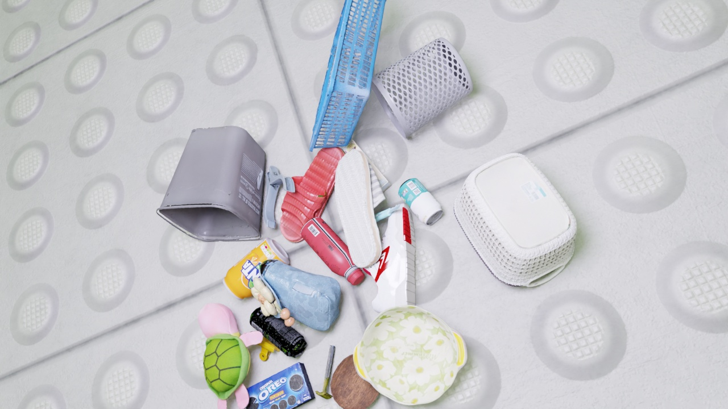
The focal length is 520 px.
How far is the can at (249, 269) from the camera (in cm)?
118.4
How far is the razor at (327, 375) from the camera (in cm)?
108.3
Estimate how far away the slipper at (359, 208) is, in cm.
112.6
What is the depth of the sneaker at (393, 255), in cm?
109.5
